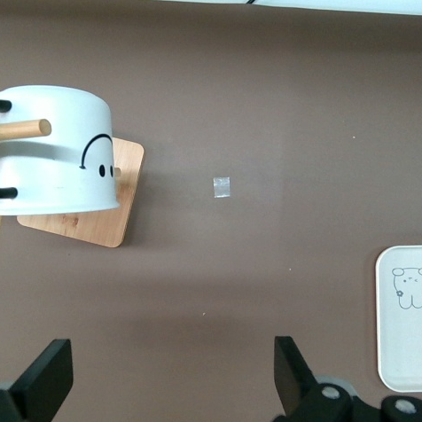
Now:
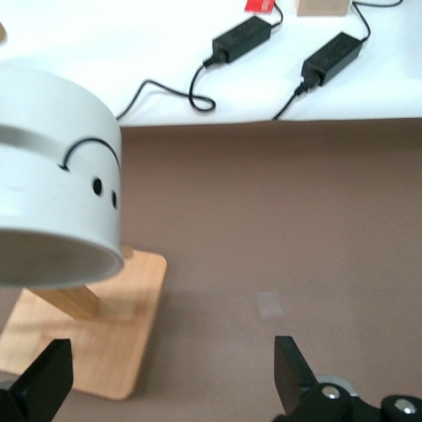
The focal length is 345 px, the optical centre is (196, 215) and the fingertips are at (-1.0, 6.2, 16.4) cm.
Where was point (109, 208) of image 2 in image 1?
[109, 181]
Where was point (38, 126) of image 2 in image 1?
[63, 141]
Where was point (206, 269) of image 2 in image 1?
[175, 156]
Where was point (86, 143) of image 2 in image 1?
[92, 142]
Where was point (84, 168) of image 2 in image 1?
[93, 161]
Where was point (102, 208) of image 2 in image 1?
[106, 184]
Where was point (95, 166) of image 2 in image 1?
[99, 156]
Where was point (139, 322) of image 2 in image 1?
[124, 197]
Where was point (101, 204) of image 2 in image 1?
[105, 182]
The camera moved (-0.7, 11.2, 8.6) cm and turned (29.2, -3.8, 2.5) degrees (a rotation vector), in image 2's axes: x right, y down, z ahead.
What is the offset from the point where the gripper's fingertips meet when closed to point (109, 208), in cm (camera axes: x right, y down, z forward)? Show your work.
In image 1: (109, 181)
Lens distortion: small
Without the rotation = (109, 181) rotated by (-29.2, 3.8, -2.5) degrees = (130, 368)
Parallax in y = 368 - 208 = 160 px
Pixels from centre = 368 - 215 = 153 px
Depth = (focal length * move down - pixels from centre * move ahead) / parallax = (345 * 11.2 - 153 * 8.6) / 160 = (3864 - 1315.8) / 160 = 2548.2 / 160 = 15.9 cm
Right of the camera = (x - centre x) * depth / focal length = (109 - 196) * 15.9 / 345 = -4.0 cm
Down from the camera = (y - centre y) * depth / focal length = (208 - 215) * 15.9 / 345 = -0.3 cm
Offset = (right, down, depth) - fingertips = (-4.0, -0.3, 15.9) - (-1.0, 6.2, 16.4) = (-3.0, -6.5, -0.5) cm
Between the fingers? no
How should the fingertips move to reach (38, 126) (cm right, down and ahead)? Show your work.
In image 1: (63, 141)
Lens distortion: small
Without the rotation = (63, 141) rotated by (-29.2, 3.8, -2.5) degrees = (87, 326)
Parallax in y = 326 - 126 = 200 px
Pixels from centre = 326 - 215 = 111 px
Depth = (focal length * move down - pixels from centre * move ahead) / parallax = (345 * 11.2 - 111 * 8.6) / 200 = (3864 - 954.6) / 200 = 2909.4 / 200 = 14.5 cm
Right of the camera = (x - centre x) * depth / focal length = (38 - 196) * 14.5 / 345 = -6.6 cm
Down from the camera = (y - centre y) * depth / focal length = (126 - 215) * 14.5 / 345 = -3.7 cm
Offset = (right, down, depth) - fingertips = (-6.6, -3.7, 14.5) - (-1.0, 6.2, 16.4) = (-5.6, -9.9, -1.9) cm
Between the fingers? no
